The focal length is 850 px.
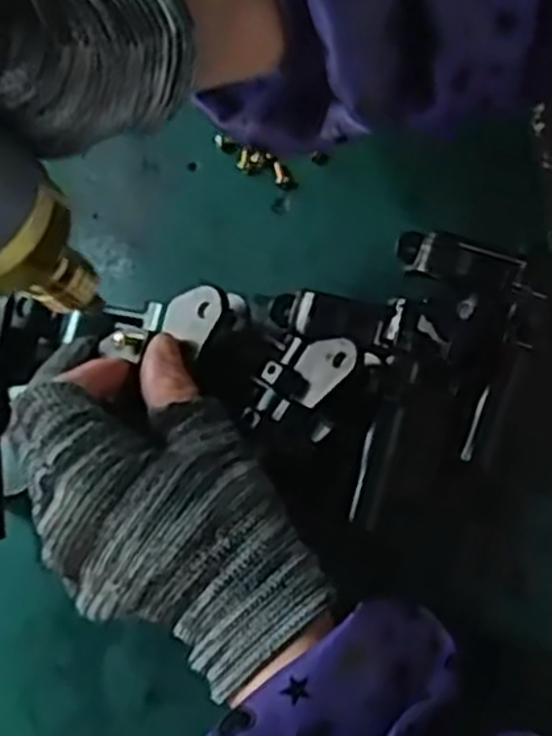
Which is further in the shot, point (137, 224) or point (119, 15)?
point (137, 224)

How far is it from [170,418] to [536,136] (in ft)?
0.666

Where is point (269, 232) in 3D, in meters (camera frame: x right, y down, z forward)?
(-0.002, -0.063, 0.386)

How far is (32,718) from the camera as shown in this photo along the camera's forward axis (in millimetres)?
361

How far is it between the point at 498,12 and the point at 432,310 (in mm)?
116

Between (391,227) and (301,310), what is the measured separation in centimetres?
7.0

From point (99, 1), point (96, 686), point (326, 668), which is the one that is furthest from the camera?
point (96, 686)

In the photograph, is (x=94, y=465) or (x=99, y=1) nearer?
(x=99, y=1)

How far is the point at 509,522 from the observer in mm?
339

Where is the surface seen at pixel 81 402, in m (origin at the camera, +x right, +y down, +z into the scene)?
(-0.060, 0.009, 0.285)

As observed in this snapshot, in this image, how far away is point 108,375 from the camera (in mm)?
303

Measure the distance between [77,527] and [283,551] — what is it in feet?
0.207

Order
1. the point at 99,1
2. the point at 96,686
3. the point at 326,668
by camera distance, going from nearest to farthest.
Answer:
the point at 99,1 < the point at 326,668 < the point at 96,686

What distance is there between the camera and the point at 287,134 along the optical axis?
25.8 cm

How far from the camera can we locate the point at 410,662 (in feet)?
0.902

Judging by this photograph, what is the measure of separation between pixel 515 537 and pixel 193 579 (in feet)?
0.441

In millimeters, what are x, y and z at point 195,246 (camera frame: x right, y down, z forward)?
(-35, -56, 388)

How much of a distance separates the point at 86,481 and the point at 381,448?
116mm

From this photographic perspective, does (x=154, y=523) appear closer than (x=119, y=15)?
No

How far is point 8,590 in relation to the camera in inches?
14.60

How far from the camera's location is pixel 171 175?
15.29 inches

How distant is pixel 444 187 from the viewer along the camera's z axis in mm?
377

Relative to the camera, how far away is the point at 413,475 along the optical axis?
1.111 ft
